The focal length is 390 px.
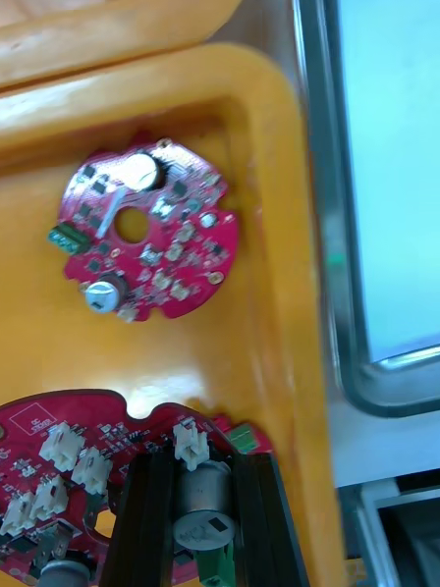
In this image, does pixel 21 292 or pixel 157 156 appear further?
pixel 21 292

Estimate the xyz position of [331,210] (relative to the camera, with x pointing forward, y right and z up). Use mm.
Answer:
(181, 52, 39)

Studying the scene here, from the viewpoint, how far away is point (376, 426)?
266mm

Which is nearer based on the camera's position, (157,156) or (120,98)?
(120,98)

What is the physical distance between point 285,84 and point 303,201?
39mm

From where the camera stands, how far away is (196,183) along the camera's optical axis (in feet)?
0.604

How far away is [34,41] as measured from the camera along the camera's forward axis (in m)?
0.114

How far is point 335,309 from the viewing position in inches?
7.96

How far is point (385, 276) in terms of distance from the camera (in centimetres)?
22.0

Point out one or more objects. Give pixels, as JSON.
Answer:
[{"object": "silver cylinder", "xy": [200, 503]}]

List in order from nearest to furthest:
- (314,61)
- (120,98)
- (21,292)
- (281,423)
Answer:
(120,98) < (314,61) < (21,292) < (281,423)

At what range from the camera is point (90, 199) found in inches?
7.42

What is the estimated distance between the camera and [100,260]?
19.8 centimetres

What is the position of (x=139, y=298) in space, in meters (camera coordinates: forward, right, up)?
(0.202, -0.042, -0.003)

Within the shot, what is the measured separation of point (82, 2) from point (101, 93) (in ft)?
0.249

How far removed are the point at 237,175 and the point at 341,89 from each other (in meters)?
0.061

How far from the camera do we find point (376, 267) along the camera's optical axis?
0.217 meters

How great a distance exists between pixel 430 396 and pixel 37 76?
0.816ft
